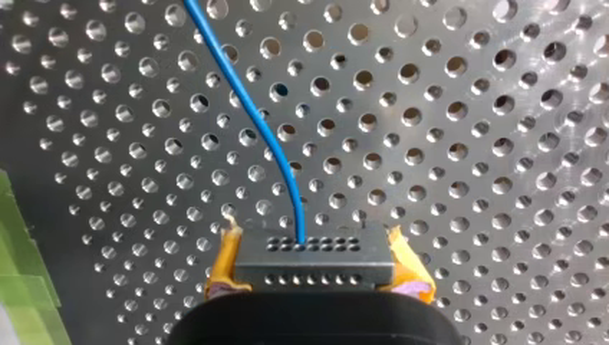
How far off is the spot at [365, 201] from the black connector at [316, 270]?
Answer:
11.9 cm
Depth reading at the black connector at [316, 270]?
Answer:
11.0 cm
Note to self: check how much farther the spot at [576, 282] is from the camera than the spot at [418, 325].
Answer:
15.4 cm
